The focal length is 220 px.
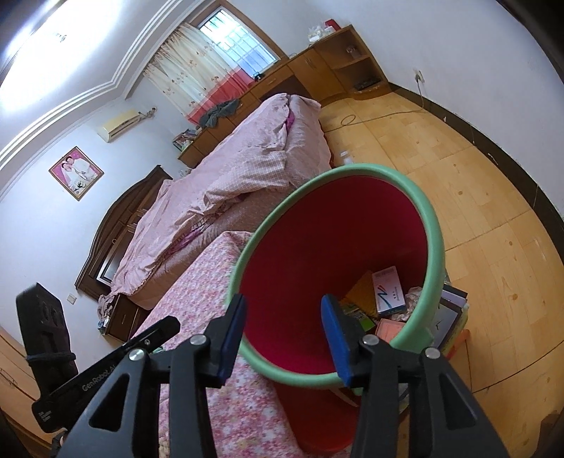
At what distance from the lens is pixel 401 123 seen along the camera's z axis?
1.185m

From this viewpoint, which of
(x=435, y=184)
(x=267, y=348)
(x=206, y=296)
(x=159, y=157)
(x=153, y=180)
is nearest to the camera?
(x=267, y=348)

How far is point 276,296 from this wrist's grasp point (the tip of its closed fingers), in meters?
0.188

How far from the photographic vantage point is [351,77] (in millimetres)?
1765

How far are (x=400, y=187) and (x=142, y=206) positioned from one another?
2.852 meters

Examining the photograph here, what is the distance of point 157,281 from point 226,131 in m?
2.453

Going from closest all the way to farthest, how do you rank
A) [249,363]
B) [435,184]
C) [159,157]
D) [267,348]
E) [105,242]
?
[249,363] → [267,348] → [435,184] → [105,242] → [159,157]

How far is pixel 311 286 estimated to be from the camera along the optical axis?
0.364 metres

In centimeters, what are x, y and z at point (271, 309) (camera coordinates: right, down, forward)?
(-1.6, 9.1, 29.6)

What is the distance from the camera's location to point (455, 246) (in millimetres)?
592

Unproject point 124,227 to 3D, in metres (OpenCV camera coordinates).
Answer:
(-1.844, -0.202, 2.030)

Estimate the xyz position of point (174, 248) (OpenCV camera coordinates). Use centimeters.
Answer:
(-57.1, 2.0, 104.3)

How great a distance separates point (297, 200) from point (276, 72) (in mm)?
2811

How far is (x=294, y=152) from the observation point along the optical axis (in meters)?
0.771

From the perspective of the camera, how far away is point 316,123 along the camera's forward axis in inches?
60.17

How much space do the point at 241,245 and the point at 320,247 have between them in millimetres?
174

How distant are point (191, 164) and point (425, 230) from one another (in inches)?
147.29

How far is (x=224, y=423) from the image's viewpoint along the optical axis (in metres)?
0.165

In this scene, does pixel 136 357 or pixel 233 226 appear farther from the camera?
pixel 233 226

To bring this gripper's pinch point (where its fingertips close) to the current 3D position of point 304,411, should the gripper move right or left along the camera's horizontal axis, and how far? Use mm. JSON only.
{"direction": "right", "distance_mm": 23}

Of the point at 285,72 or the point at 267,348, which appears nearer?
the point at 267,348

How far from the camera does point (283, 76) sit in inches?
84.54

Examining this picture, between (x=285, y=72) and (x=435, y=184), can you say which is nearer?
(x=435, y=184)

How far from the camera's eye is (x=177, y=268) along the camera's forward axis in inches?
41.91

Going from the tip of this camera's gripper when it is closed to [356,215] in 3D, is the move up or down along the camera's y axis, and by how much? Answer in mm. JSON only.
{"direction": "up", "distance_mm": 78}

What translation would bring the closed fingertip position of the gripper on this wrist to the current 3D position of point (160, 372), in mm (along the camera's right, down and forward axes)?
(-49, 14, -65)

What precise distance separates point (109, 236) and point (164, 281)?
140.6 centimetres
